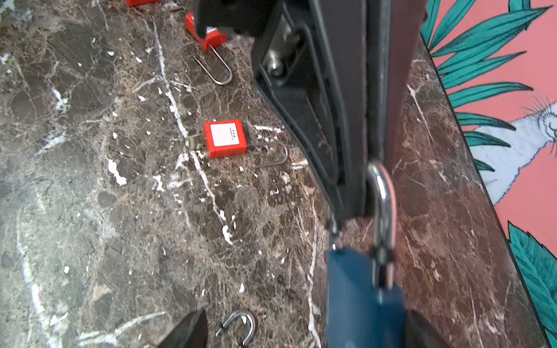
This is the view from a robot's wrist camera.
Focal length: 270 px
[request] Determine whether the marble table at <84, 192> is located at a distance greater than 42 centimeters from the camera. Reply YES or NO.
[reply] NO
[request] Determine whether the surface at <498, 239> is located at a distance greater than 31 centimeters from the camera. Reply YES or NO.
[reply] YES
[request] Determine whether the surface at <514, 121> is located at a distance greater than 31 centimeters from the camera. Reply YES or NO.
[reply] YES
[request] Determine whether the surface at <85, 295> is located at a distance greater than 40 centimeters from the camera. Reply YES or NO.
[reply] NO
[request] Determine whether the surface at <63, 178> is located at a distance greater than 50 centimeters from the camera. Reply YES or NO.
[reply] NO
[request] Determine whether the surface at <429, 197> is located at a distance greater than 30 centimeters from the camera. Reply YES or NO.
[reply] YES
